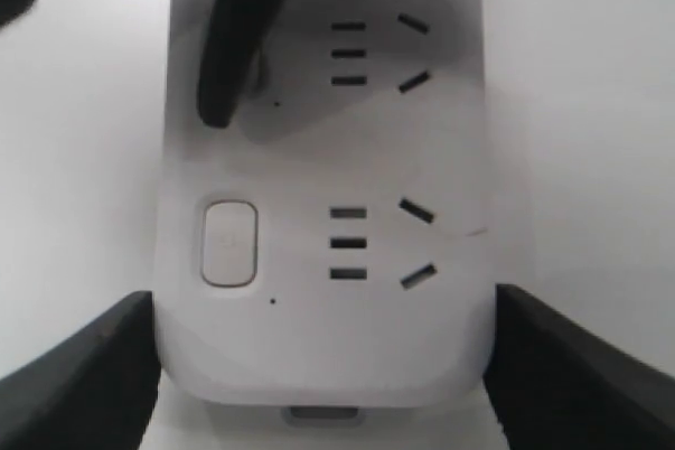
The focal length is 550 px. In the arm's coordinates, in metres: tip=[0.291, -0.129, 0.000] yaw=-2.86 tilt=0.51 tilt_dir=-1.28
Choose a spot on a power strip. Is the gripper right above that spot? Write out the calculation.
Power strip: at (319, 347)
Spot straight below the gripper: (324, 350)
Error right in the picture ~ -0.002 m
Error up in the picture ~ 0.002 m
Picture right, in the arm's axes = (cos(yaw), sin(yaw)) = (cos(-2.86), sin(-2.86)) = (-0.961, -0.278)
Picture up, in the arm's axes = (-sin(yaw), cos(yaw)) = (0.278, -0.961)
Move = error right * picture right + error up * picture up = -0.002 * (-0.961, -0.278) + 0.002 * (0.278, -0.961) = (0.002, -0.001) m
Goal = tip + move = (0.291, -0.129) + (0.002, -0.001) = (0.293, -0.130) m
Length of the move = sqrt(0.002**2 + (-0.001)**2) = 0.002 m
Lined up (within 0.02 m)? 0.002 < 0.02, so yes
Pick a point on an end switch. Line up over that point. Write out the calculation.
End switch: at (230, 243)
Spot straight below the gripper: (324, 350)
Error right in the picture ~ -0.020 m
Error up in the picture ~ 0.022 m
Picture right, in the arm's axes = (cos(yaw), sin(yaw)) = (cos(-2.86), sin(-2.86)) = (-0.961, -0.278)
Picture up, in the arm's axes = (-sin(yaw), cos(yaw)) = (0.278, -0.961)
Move = error right * picture right + error up * picture up = -0.020 * (-0.961, -0.278) + 0.022 * (0.278, -0.961) = (0.025, -0.016) m
Goal = tip + move = (0.291, -0.129) + (0.025, -0.016) = (0.316, -0.145) m
Length of the move = sqrt(0.025**2 + (-0.016)**2) = 0.030 m
Already lined up (within 0.02 m)? 0.030 >= 0.02, so no
